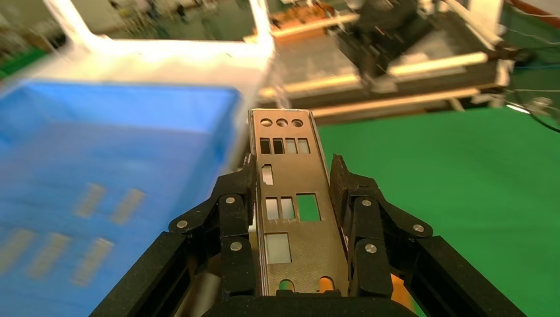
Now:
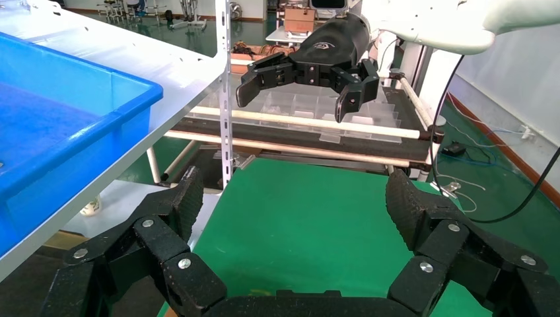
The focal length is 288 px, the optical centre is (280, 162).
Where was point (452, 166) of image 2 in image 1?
[523, 78]
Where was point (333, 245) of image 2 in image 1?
[419, 192]
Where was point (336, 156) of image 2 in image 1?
[394, 103]
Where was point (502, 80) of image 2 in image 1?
out of view
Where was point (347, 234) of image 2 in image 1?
[431, 178]
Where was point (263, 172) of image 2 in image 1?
[327, 139]
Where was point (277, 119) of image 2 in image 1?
[325, 83]
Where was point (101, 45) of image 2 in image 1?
[158, 64]
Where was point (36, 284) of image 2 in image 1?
hidden
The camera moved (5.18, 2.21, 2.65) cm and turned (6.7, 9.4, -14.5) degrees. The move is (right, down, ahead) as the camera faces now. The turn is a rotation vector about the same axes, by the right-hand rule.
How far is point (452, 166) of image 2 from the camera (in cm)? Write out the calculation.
Same point in image 1: (523, 78)
Lens distortion: small
Without the rotation = (523, 78) rotated by (-6.7, -9.4, 14.5) degrees = (456, 170)
Parallax in x = 456 − 452 = 4 px, too small to triangulate
Depth by eye ≈ 239.9 cm
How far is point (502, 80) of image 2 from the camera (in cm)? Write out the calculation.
Same point in image 1: out of view, so can't triangulate
Depth by eye ≈ 269.9 cm
